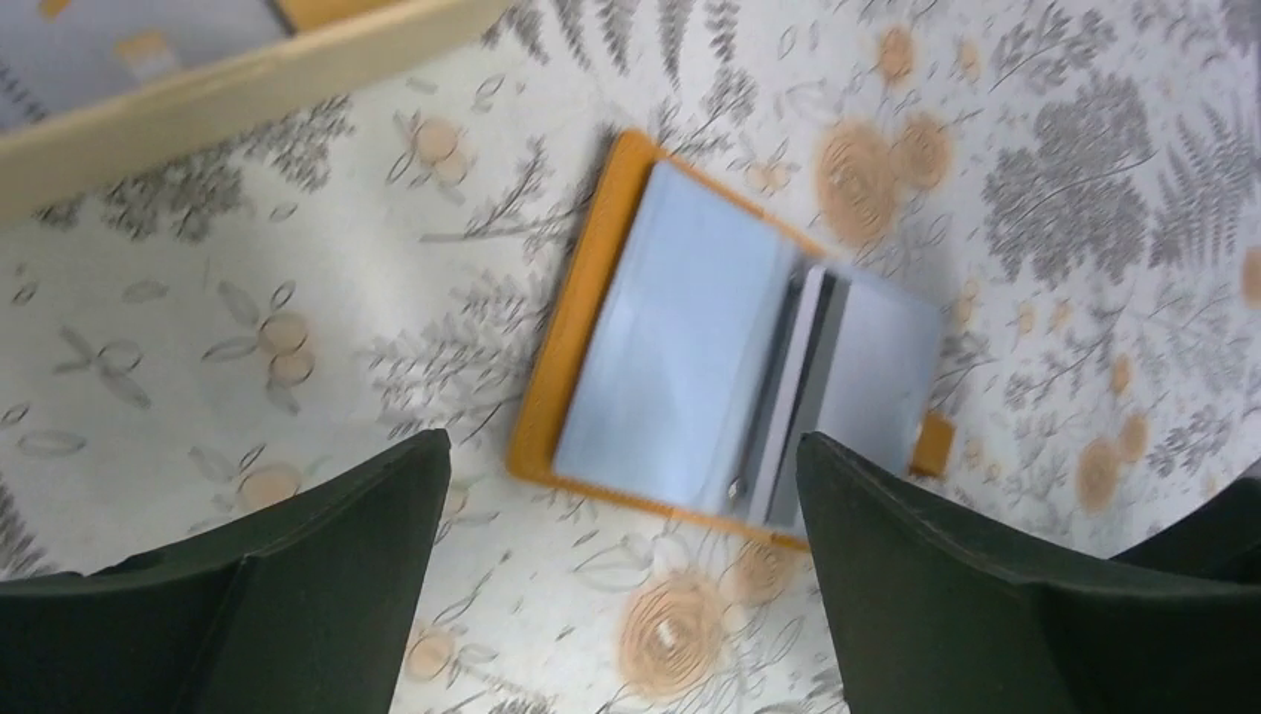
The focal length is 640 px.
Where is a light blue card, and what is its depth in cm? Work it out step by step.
Pixel: (689, 313)
Edge pixels: (636, 494), (725, 201)
Size in pixels = sqrt((725 - 636)**2 + (494 - 201)**2) = 306 px
True size ~ 9.3 cm
Distance from the camera = focal length * true size / size in pixels = 640 * 9.3 / 306 = 19.5 cm
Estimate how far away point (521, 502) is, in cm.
18.0
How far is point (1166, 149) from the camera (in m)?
0.349
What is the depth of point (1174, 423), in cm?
36.8
